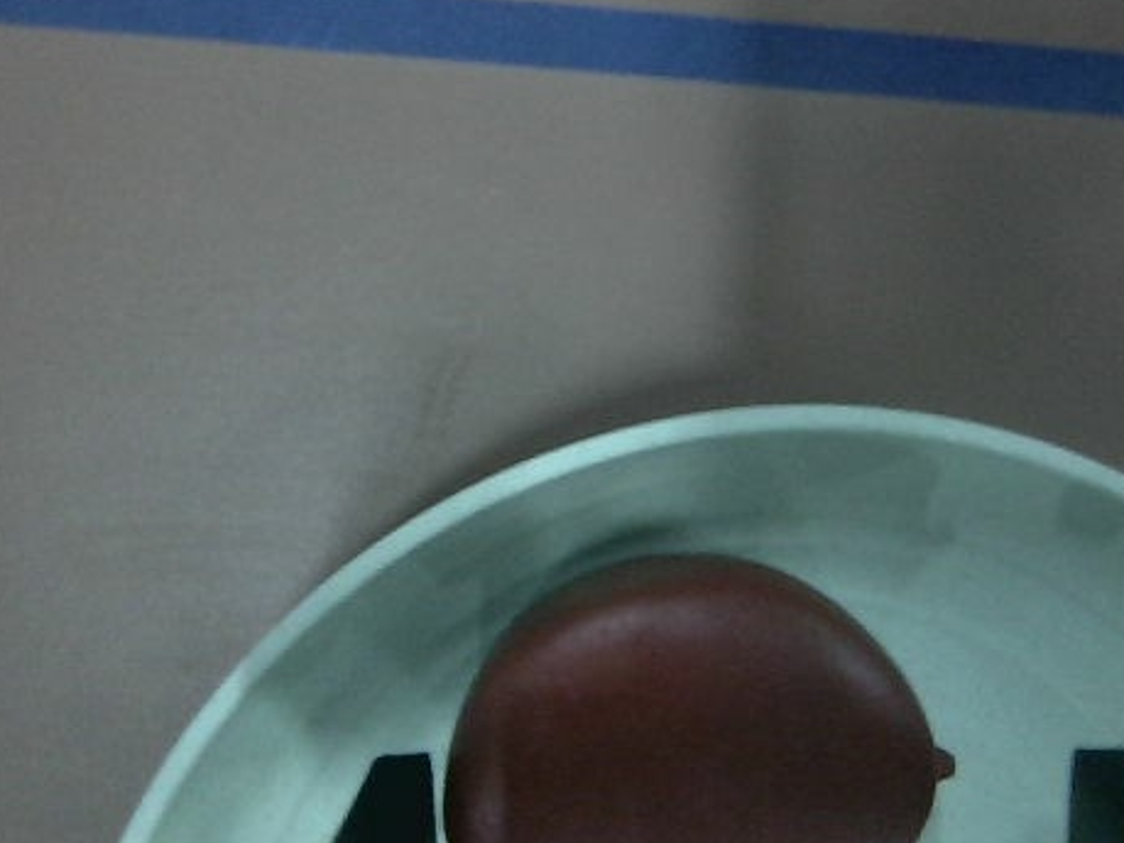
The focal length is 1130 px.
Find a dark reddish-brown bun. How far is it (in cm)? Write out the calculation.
Location: (691, 741)
Endpoints: (449, 759), (925, 713)
Span in the image = √((925 − 449)² + (759 − 713)²) = 478 px
Actual span ≈ 6.0 cm
Distance from the camera = focal length × actual span / span in the image = 1130 × 6.0 / 478 = 14.2 cm
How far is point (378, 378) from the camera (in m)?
0.171
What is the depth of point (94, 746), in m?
0.170
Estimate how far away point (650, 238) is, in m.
0.173
